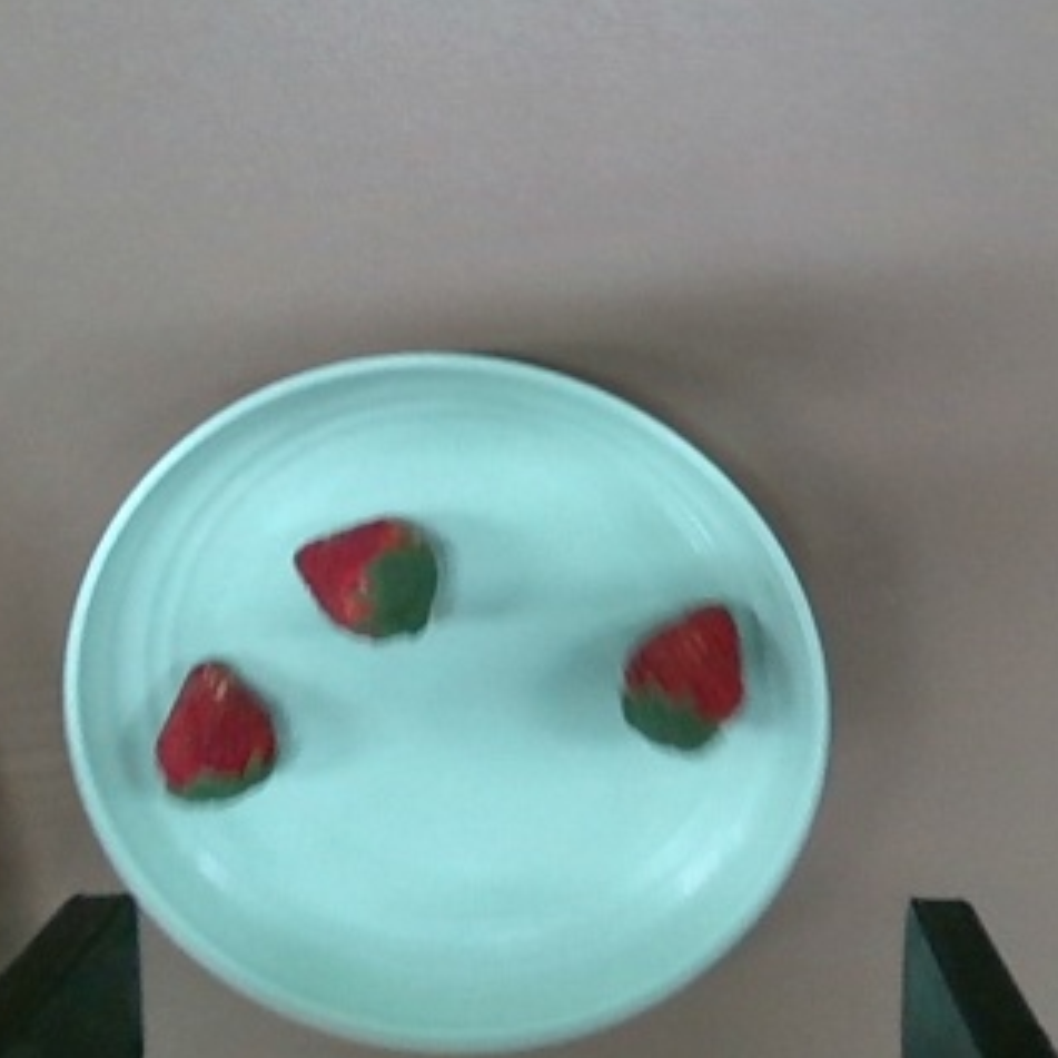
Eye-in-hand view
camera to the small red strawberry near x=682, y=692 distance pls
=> 33.5 centimetres
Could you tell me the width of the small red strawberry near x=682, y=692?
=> 3.6 centimetres
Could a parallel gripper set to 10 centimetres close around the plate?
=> no
